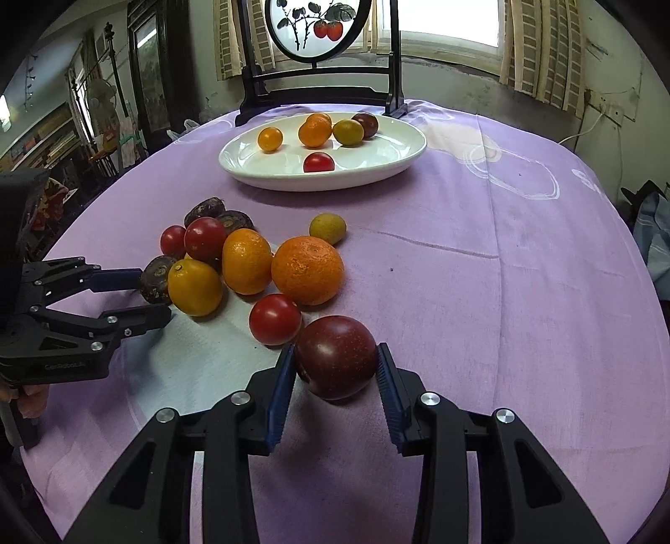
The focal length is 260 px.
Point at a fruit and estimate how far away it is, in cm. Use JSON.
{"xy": [308, 269], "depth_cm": 14.2}
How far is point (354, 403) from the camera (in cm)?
12.2
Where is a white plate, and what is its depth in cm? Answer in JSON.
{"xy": [380, 157], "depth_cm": 28.1}
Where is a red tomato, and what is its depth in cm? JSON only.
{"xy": [275, 318], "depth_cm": 13.2}
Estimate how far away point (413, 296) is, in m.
0.16
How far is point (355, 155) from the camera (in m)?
0.29
